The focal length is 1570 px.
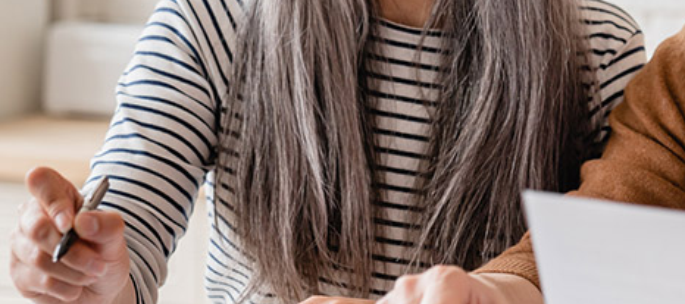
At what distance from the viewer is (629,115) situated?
5.55 feet

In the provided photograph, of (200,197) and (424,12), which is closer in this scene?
(424,12)

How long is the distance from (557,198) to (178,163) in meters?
0.87

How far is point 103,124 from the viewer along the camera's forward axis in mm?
3404

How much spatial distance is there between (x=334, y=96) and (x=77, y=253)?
454 mm

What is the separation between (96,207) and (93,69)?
178 centimetres

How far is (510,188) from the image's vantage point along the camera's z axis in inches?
69.9

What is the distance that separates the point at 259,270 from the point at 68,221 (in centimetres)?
48

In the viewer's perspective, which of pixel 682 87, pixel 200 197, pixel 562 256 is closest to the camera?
pixel 562 256

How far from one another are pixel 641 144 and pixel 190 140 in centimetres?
52

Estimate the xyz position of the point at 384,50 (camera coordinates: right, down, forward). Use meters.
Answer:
(0.05, -0.12, 1.87)

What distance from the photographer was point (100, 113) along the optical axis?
3.45 meters

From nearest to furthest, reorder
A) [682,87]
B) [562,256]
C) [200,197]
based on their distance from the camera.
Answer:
1. [562,256]
2. [682,87]
3. [200,197]

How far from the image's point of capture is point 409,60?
1857 millimetres

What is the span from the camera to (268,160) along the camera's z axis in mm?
1843

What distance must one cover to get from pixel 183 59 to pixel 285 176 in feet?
0.58

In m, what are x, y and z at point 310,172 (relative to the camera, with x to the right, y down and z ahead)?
(-0.04, 0.02, 1.82)

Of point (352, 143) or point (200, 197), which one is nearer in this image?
point (352, 143)

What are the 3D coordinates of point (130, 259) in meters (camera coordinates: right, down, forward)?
(-0.21, 0.11, 1.64)

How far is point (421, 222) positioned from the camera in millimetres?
1836

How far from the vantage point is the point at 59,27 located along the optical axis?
11.4ft

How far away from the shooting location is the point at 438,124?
184 centimetres
